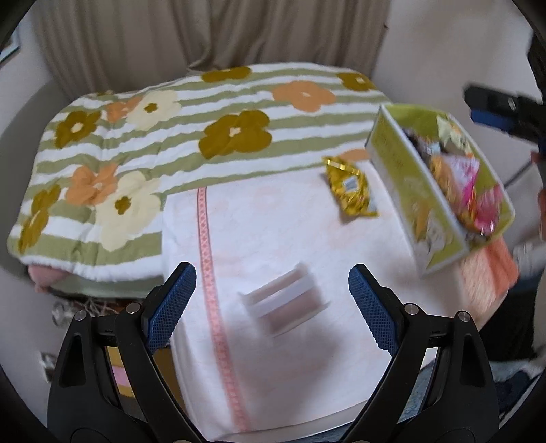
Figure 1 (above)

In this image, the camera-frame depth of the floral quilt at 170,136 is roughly 0.70m.
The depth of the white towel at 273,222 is 0.34m.
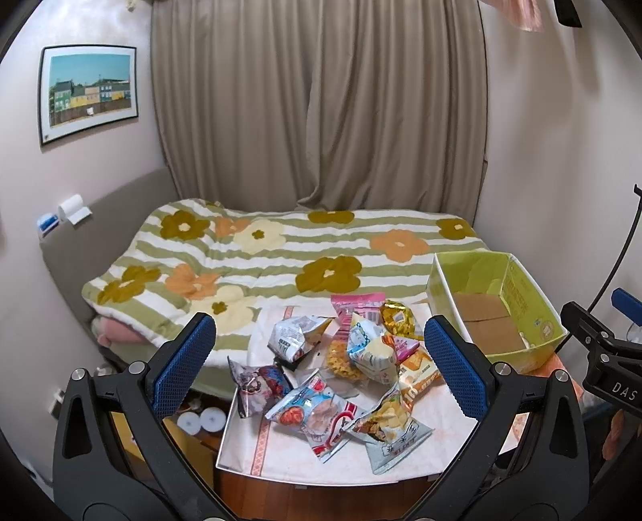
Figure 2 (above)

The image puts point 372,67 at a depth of 1.14m.
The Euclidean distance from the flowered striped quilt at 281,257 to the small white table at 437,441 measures 0.98m.
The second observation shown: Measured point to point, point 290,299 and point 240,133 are 1.15m apart.
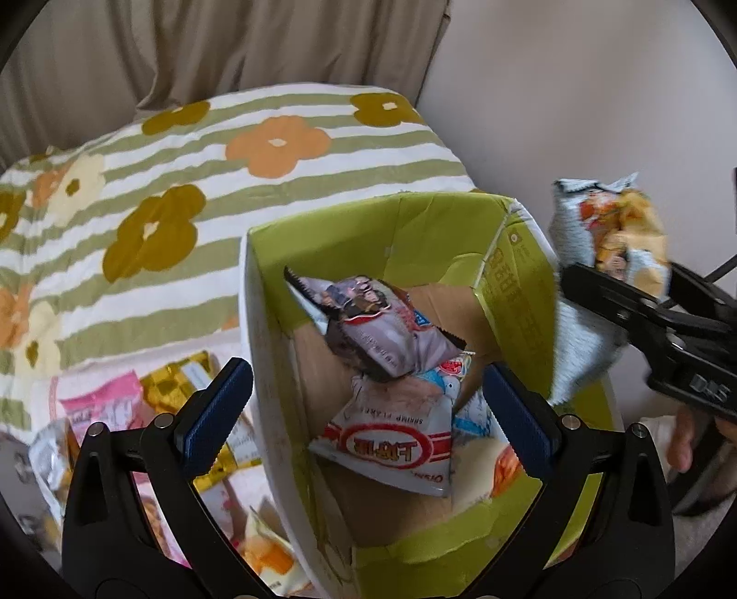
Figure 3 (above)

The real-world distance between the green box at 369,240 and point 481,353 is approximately 0.17m.
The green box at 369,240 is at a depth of 0.23m.
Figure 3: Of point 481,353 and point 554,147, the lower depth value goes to point 481,353.
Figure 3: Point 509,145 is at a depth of 0.74m.
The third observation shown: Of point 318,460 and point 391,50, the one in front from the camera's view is point 318,460.
